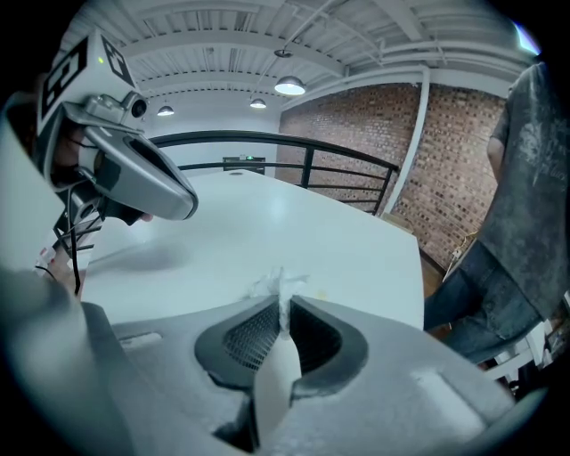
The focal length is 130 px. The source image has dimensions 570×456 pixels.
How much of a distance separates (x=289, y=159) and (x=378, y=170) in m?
3.638

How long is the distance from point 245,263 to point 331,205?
0.977 ft

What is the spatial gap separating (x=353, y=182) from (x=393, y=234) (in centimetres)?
264.6

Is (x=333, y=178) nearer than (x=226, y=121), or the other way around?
(x=333, y=178)

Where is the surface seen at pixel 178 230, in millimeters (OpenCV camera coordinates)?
(-198, -1, 213)

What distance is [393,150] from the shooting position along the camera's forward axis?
1588 mm

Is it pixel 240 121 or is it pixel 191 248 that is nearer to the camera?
pixel 191 248

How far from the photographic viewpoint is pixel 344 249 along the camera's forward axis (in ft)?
0.706

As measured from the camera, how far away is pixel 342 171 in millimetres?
1282

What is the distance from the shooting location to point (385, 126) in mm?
1562

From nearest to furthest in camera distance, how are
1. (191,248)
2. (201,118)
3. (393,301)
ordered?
(393,301) < (191,248) < (201,118)

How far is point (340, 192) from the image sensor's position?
2822 millimetres

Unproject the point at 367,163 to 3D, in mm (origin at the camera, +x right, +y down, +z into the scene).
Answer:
(1475, -1205, 2062)

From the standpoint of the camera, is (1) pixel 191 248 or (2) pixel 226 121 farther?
(2) pixel 226 121

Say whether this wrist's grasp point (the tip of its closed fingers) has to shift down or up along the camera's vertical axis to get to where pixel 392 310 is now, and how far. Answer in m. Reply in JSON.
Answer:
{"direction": "down", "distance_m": 0.044}

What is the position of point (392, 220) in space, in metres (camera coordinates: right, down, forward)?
(1.585, -0.149, 1.693)

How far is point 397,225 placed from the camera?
1.480m

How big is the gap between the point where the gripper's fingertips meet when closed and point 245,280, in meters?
0.059

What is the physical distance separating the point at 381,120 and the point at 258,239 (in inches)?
110.45

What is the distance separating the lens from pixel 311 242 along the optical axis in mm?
224

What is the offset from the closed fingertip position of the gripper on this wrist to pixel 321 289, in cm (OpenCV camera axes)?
(5.0, 1.7, 4.4)

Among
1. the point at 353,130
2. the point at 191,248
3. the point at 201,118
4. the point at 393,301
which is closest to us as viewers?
the point at 393,301

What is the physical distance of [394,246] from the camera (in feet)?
0.772

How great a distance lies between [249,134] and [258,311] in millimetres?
1038

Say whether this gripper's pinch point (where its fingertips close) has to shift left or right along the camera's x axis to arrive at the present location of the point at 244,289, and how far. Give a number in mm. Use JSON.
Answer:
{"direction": "left", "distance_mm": 38}

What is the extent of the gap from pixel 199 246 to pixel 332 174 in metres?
3.296

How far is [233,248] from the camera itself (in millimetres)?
194
